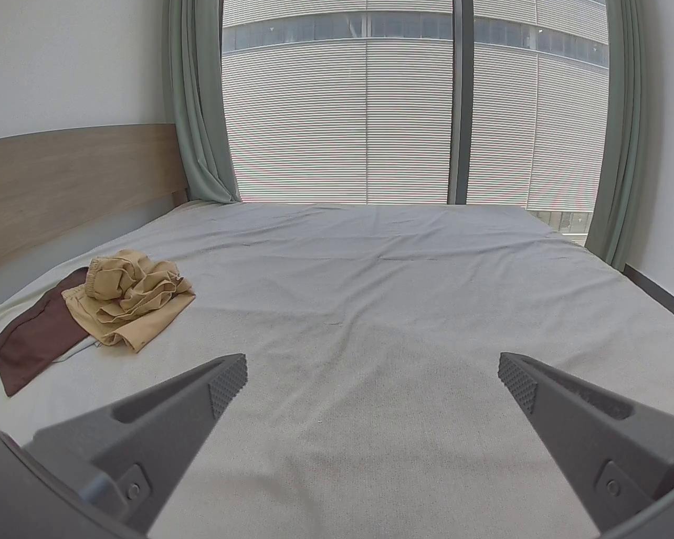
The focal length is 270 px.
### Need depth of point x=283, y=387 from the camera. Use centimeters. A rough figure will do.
43

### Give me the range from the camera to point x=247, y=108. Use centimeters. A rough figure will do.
136

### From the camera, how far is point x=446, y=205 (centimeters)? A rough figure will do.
131

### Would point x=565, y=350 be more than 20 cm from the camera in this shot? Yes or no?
yes

